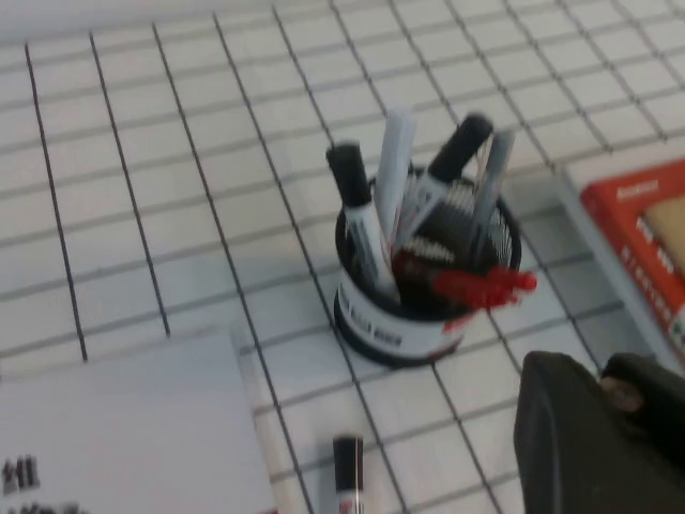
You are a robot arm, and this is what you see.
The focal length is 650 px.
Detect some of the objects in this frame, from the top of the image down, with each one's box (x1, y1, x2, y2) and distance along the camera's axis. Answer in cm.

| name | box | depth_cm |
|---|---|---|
| marker pen | [374, 109, 416, 246] | 30.3 |
| marker pen | [393, 114, 492, 254] | 32.4 |
| marker pen | [326, 143, 398, 299] | 28.6 |
| red and white box | [580, 158, 685, 364] | 38.8 |
| black and white cup | [334, 179, 521, 367] | 32.0 |
| marker pen | [333, 436, 364, 514] | 34.3 |

